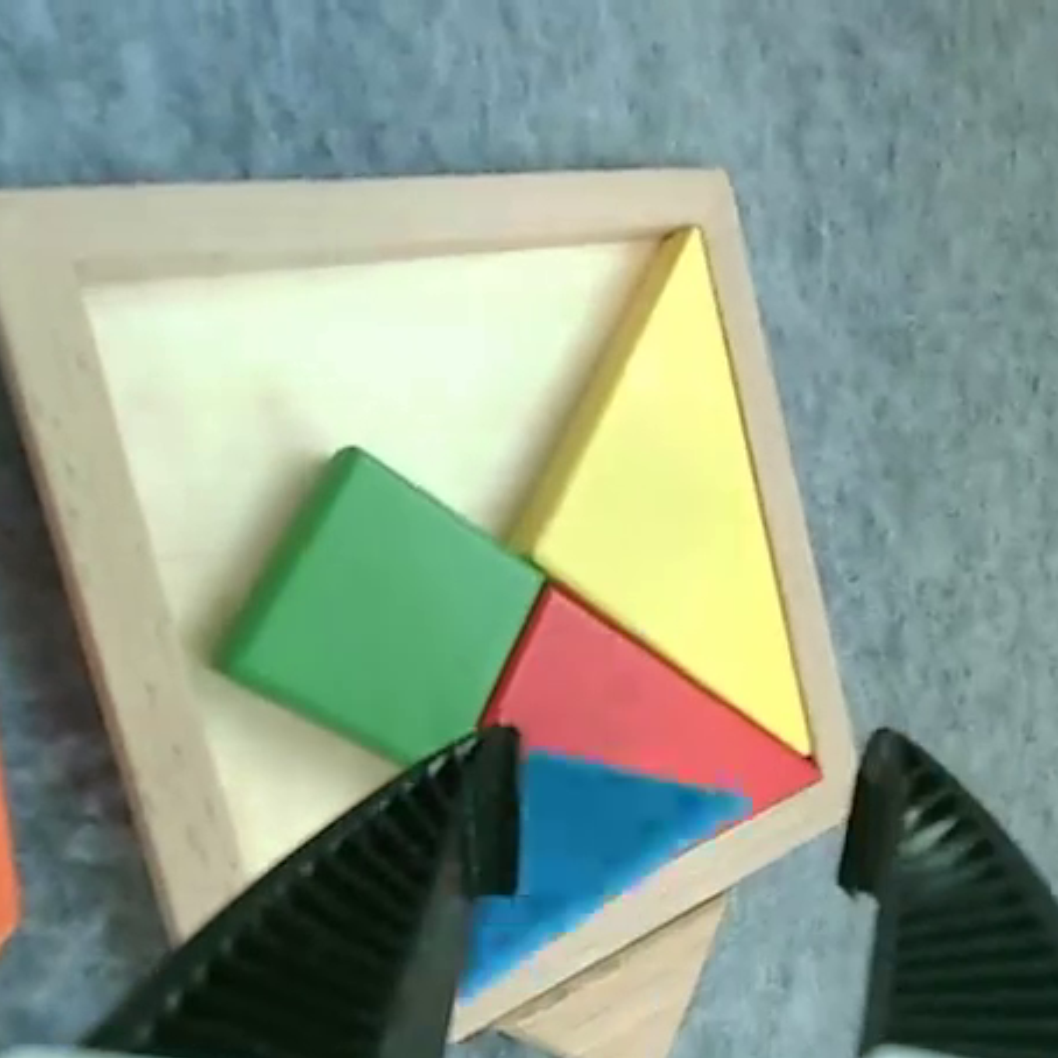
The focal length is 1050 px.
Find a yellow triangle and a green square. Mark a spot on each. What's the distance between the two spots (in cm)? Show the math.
Yellow triangle: at (695, 502), depth ≈ 17.8 cm
Green square: at (383, 607), depth ≈ 14.3 cm
Difference across the image ≈ 4.9 cm
Depth difference = 17.8 − 14.3 = 3.5 cm
Total distance = √(difference across the image² + depth difference²) = √(4.9² + 3.5²) = 6.0 cm
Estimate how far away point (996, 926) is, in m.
0.09
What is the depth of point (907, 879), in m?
0.10
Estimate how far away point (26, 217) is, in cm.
12.0
